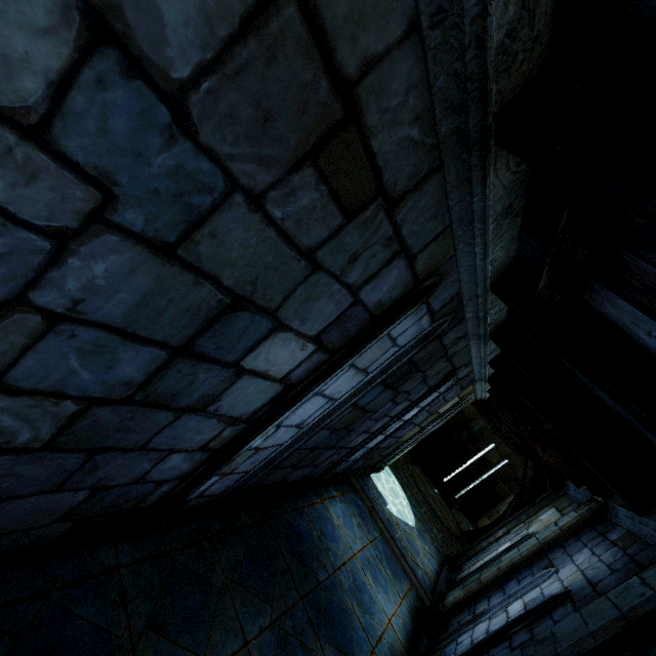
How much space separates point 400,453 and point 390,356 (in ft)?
25.6

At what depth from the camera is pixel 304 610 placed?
4.18 metres

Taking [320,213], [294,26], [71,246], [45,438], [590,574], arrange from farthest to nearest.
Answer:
[590,574] → [45,438] → [320,213] → [71,246] → [294,26]

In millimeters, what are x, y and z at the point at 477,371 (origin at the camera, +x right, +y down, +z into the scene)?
(3147, 919, 6922)

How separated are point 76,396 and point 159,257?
0.88m

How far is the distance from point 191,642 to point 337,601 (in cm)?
262

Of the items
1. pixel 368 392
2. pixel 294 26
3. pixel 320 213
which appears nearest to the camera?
pixel 294 26

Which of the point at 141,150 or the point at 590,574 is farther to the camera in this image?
the point at 590,574

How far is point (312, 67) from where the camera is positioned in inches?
44.4

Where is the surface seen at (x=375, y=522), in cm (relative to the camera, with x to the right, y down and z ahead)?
(111, 454, 767)

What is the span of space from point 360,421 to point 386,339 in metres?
2.13

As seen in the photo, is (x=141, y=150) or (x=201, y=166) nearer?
(x=141, y=150)

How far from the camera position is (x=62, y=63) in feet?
2.71

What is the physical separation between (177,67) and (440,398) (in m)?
6.98

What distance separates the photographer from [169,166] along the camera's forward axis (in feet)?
3.67

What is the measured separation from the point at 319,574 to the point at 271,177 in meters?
5.53

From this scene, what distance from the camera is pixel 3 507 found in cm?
197

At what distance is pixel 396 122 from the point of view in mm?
1465

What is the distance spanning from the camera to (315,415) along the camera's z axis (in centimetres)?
367

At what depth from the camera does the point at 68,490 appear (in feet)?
7.17

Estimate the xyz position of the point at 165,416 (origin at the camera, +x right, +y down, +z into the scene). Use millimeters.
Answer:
(-1070, 584, 2160)

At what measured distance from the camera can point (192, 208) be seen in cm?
126

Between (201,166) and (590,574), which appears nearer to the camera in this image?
(201,166)
